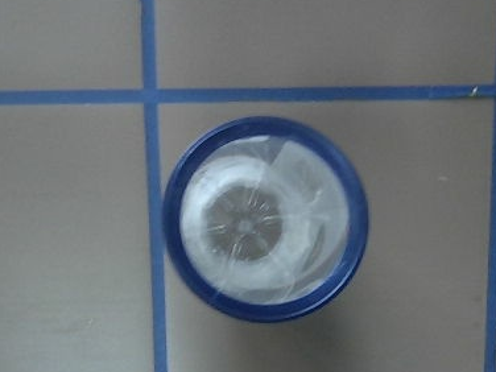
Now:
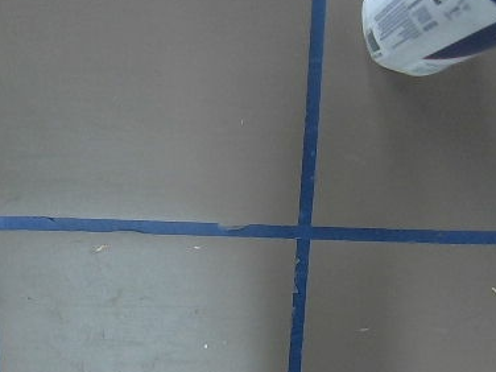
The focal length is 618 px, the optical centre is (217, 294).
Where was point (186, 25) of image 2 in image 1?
[30, 233]
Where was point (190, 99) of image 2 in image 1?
[39, 302]
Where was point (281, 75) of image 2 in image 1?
[126, 276]
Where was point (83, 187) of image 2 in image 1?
out of view
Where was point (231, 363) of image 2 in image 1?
out of view
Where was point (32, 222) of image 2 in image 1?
out of view
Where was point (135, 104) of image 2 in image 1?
out of view
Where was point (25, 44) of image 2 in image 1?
out of view
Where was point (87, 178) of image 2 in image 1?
out of view
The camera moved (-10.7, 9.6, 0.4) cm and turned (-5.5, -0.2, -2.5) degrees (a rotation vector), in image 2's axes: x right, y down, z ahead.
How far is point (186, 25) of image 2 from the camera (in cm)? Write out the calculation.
Match in image 1: (30, 233)
Lens distortion: small
With the camera's turn undone = (30, 233) rotated by (5.5, 0.2, 2.5) degrees = (34, 164)
Shift in x = 34 - 186 = -152 px
Pixels from centre = 34 - 217 = -183 px
Depth = (focal length * move right - pixels from centre * move ahead) / shift = (618 * (-10.7) - (-183) * 0.4) / (-152) = (-6612.6 - (-73.2)) / (-152) = -6539.4 / (-152) = 43.0 cm
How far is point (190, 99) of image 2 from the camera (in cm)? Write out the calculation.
Match in image 1: (39, 302)
Lens distortion: small
With the camera's turn undone = (39, 302) rotated by (5.5, 0.2, 2.5) degrees = (42, 235)
Shift in x = 42 - 190 = -148 px
Pixels from centre = 42 - 217 = -175 px
Depth = (focal length * move right - pixels from centre * move ahead) / shift = (618 * (-10.7) - (-175) * 0.4) / (-148) = (-6612.6 - (-70)) / (-148) = -6542.6 / (-148) = 44.2 cm
